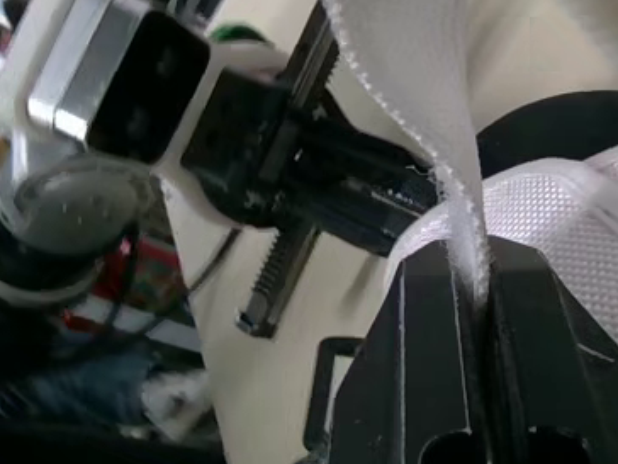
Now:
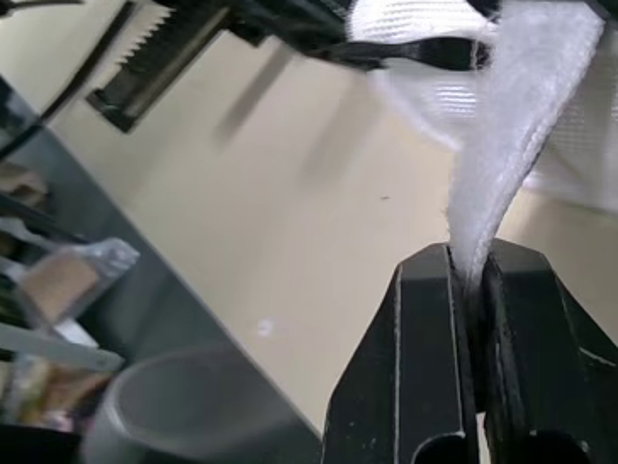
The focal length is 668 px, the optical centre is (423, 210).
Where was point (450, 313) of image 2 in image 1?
on the gripper
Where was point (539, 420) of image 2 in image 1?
on the gripper
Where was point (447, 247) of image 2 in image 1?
on the gripper
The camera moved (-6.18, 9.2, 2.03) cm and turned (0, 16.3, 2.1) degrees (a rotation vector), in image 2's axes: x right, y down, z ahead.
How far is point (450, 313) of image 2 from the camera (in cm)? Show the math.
In image 1: it moves with the camera, so can't triangulate
Depth by eye: about 7.5 cm
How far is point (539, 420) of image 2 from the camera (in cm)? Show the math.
In image 1: it moves with the camera, so can't triangulate
Depth by eye: about 6.3 cm
